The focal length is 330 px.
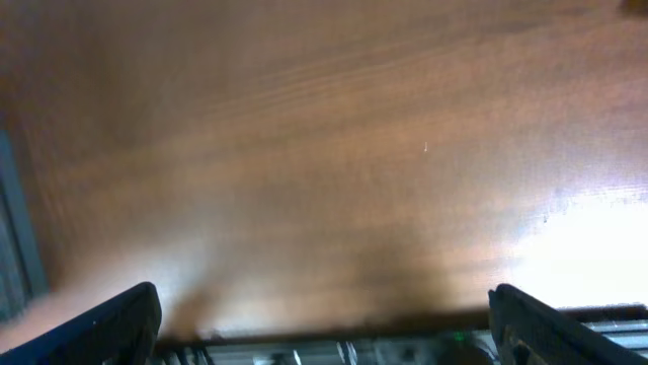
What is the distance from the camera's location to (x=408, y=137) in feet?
1.266

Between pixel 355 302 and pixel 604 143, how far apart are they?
33.1 cm

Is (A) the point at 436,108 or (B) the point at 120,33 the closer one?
(A) the point at 436,108

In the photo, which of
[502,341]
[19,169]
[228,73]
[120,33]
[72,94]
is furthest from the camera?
[19,169]

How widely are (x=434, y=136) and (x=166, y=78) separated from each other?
0.372 m

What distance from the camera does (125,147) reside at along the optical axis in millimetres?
497

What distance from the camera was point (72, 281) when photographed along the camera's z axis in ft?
1.846

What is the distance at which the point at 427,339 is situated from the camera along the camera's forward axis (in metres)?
0.387

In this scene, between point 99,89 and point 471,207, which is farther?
point 99,89

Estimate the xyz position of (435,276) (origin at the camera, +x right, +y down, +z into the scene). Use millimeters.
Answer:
(140, 115, 399)

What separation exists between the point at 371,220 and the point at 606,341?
1.139 feet

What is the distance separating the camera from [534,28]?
338 millimetres

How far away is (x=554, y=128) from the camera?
346 mm

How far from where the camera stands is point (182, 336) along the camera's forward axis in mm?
513

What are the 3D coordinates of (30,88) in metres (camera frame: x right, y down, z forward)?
(-0.475, -0.152, 0.533)

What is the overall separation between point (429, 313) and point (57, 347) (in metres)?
0.415

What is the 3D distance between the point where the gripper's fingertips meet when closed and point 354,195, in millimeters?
321

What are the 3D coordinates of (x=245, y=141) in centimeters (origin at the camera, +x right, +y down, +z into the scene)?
(-10.2, -5.4, 44.2)

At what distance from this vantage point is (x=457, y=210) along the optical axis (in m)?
0.382

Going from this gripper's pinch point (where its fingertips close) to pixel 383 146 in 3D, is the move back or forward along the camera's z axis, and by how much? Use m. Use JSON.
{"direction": "forward", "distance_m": 0.300}

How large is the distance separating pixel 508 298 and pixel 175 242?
49.4cm

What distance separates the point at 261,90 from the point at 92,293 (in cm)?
45.7

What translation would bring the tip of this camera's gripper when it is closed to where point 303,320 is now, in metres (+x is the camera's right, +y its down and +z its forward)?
(-0.025, 0.158, 0.360)

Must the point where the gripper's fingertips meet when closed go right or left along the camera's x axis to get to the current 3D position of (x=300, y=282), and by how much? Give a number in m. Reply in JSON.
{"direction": "left", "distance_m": 0.028}

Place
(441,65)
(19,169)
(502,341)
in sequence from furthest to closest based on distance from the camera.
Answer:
(19,169) > (441,65) > (502,341)

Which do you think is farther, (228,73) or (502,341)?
(228,73)

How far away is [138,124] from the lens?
48.6 cm
